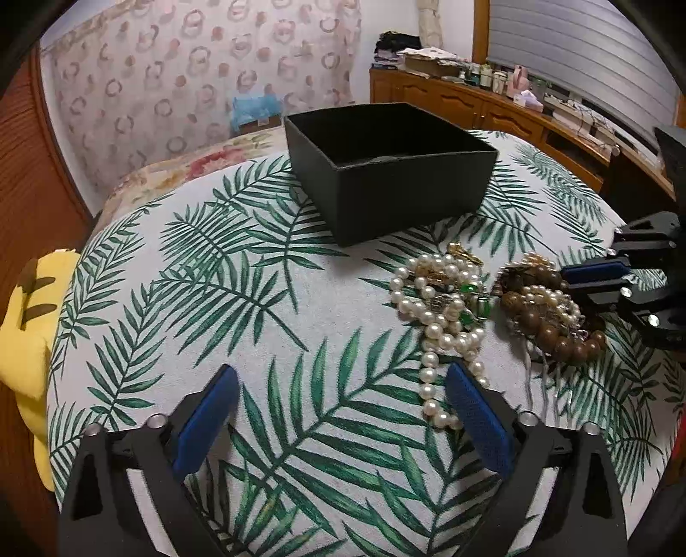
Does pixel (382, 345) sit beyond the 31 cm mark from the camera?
no
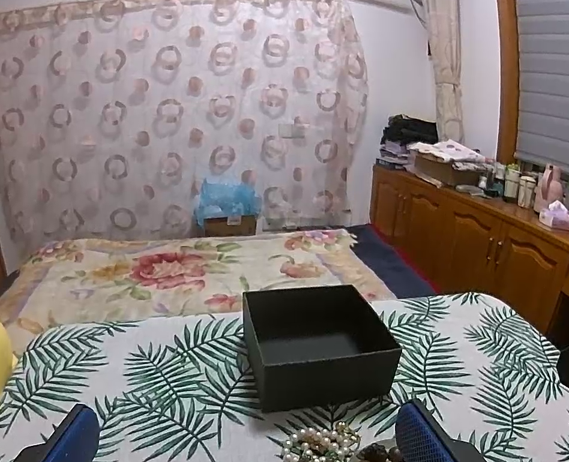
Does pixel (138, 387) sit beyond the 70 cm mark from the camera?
no
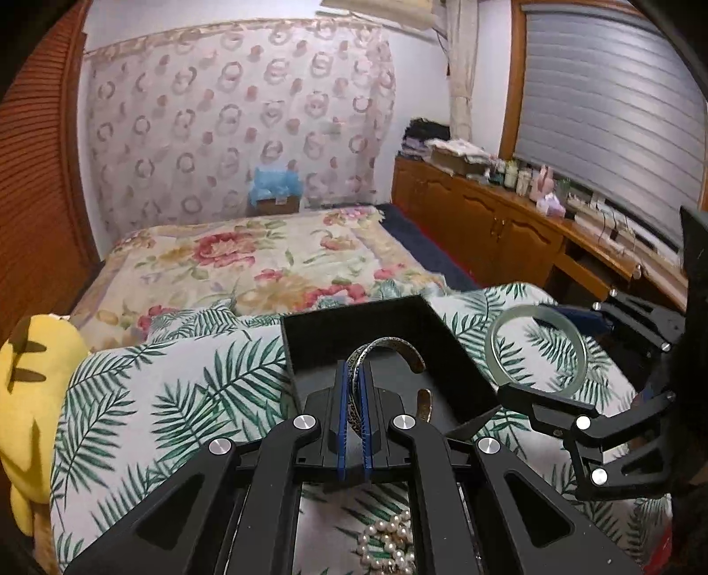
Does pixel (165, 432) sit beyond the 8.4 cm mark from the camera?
yes
